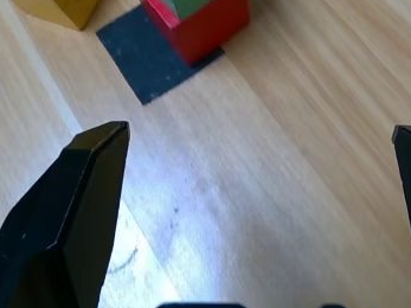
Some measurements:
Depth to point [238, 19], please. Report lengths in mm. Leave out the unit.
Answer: 221
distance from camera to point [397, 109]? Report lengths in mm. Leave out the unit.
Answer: 208
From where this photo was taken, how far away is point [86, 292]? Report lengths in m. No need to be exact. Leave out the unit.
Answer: 0.10
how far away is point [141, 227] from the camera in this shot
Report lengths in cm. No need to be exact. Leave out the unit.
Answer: 22
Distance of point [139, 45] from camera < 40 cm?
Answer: yes
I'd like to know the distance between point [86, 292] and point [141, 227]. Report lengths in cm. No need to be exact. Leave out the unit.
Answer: 12
